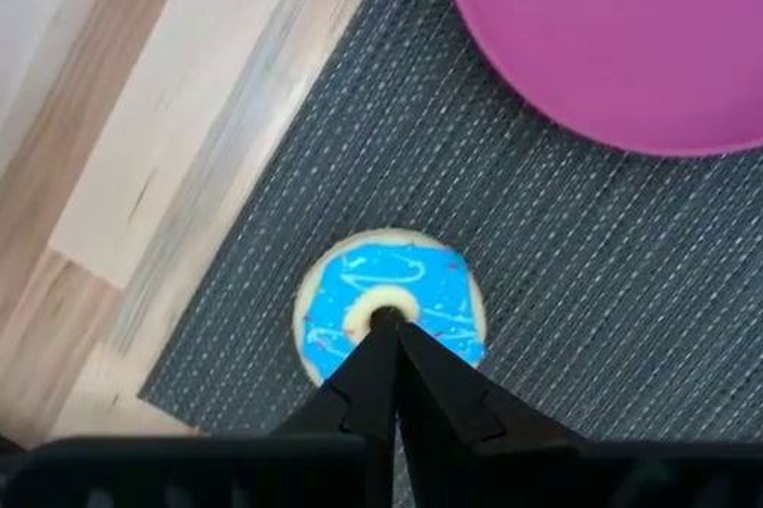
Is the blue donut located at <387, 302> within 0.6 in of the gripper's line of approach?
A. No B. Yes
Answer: A.
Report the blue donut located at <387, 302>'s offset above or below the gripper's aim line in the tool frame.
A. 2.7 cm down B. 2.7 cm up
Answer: A.
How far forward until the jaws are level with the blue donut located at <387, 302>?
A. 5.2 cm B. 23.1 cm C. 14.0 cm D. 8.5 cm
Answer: D.
